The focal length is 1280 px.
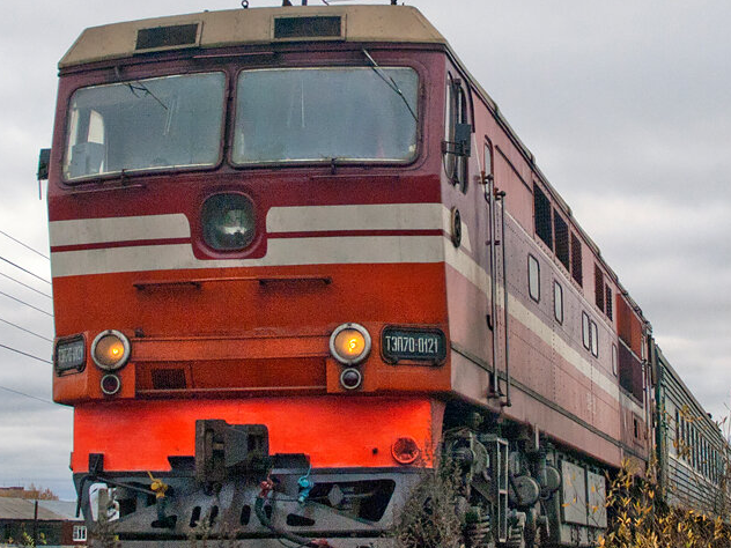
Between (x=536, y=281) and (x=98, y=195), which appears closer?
(x=98, y=195)

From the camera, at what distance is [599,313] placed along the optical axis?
13.9m

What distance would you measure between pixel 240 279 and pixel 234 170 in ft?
2.29

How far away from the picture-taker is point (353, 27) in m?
8.15

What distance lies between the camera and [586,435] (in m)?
12.2

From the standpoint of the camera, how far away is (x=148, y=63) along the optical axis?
8426 mm

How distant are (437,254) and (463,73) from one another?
4.66 ft

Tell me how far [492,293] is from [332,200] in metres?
1.54

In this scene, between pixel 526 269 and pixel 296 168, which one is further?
pixel 526 269

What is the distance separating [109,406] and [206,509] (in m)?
1.02

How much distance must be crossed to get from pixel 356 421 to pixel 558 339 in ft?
12.8

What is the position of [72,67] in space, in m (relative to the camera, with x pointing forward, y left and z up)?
(8.63, 1.97, 1.39)

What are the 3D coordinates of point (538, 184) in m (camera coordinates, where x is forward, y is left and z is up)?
(10.95, -1.48, 0.77)

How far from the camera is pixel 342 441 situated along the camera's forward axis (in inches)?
300

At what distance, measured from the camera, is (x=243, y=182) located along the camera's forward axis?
7.97 metres

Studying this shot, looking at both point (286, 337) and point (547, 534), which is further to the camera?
point (547, 534)

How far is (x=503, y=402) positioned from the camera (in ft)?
28.8

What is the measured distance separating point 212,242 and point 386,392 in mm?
1480

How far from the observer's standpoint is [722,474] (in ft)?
23.9

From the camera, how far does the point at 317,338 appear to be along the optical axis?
775cm

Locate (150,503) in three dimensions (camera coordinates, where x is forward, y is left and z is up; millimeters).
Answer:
(8002, 1345, -1439)
